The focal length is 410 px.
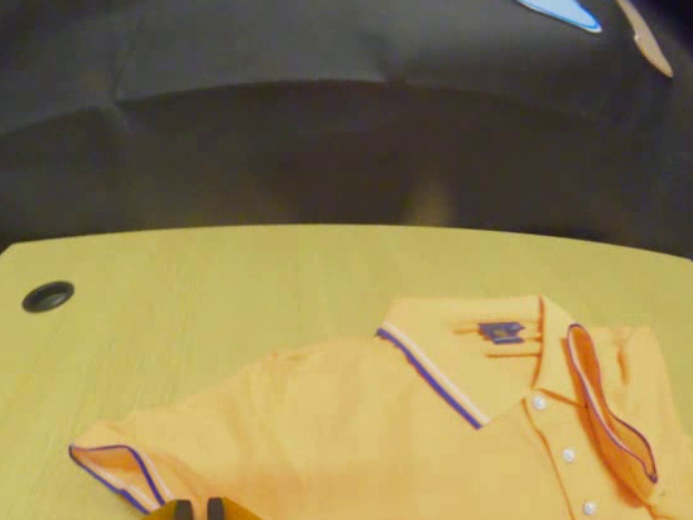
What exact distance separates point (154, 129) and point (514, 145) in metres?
0.46

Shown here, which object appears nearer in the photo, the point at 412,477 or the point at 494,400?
the point at 412,477

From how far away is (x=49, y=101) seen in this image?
39.2 centimetres

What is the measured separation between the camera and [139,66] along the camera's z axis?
404 mm

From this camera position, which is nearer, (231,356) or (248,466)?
(248,466)

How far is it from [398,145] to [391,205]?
3.39 inches

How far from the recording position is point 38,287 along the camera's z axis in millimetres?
340

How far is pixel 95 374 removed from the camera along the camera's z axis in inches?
9.49

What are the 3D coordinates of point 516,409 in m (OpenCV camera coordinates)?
(0.128, 0.105, 0.250)

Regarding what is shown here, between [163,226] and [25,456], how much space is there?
0.38 metres

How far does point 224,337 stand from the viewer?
0.30 m

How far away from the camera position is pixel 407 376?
27.3 cm

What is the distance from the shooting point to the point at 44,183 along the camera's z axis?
0.43m

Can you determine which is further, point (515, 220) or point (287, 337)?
point (515, 220)

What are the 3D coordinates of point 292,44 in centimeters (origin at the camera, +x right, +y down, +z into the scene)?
(-3.5, -29.5, 42.5)

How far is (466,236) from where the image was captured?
512 millimetres

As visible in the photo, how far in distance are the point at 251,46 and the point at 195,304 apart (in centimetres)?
35.4

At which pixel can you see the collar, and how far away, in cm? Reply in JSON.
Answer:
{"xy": [436, 372], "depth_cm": 27.6}
